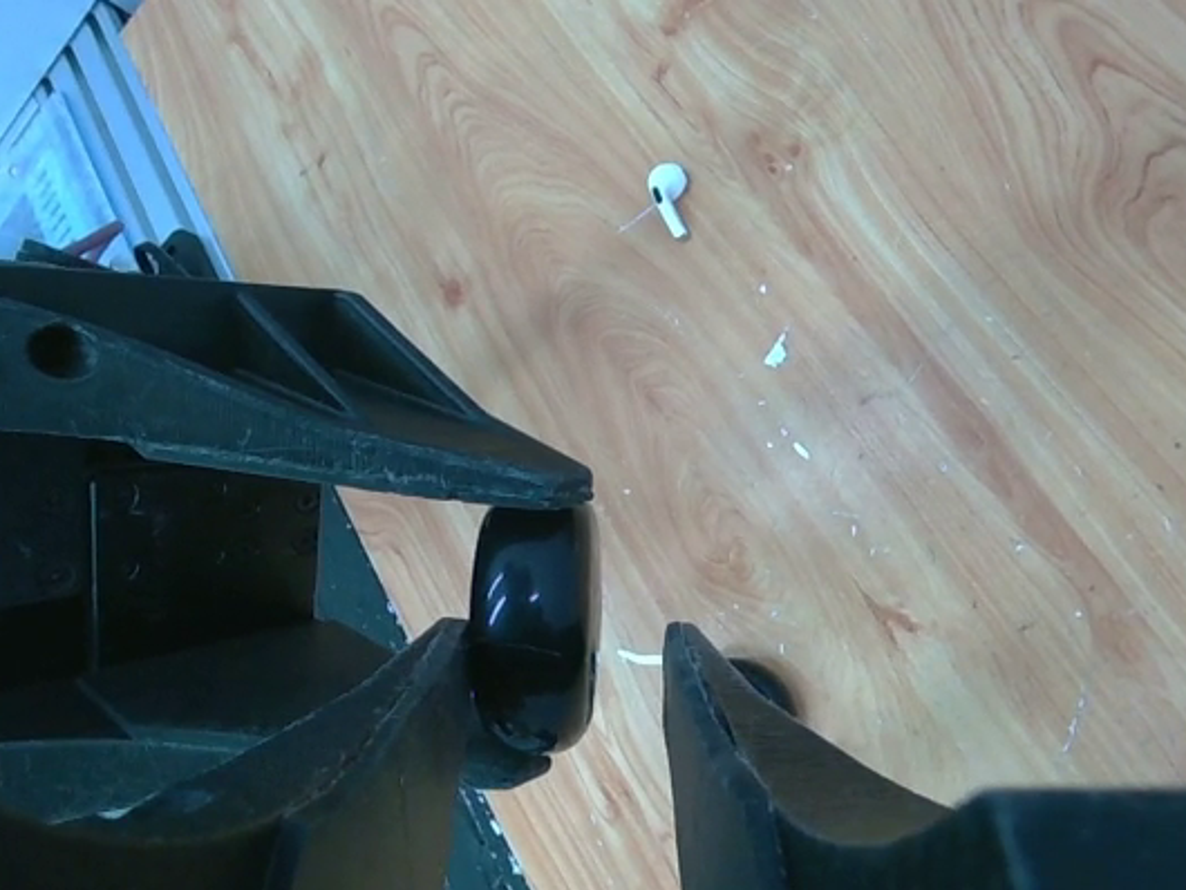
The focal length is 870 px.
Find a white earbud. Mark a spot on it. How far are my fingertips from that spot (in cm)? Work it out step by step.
Where the fingertips would meet: pixel (566, 645), depth ≈ 14.9 cm
White earbud: pixel (667, 180), depth ≈ 37.3 cm
Forward = object depth - fingertip depth = 37.3 - 14.9 = 22.4 cm
Right of the fingertips ≈ 3.4 cm
Down from the fingertips ≈ -17.0 cm
Total distance = sqrt(forward^2 + right^2 + down^2) = sqrt(22.4^2 + 3.4^2 + (-17.0)^2) = 28.3 cm
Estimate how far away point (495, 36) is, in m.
0.435
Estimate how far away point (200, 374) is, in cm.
13.1
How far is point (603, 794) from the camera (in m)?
0.380
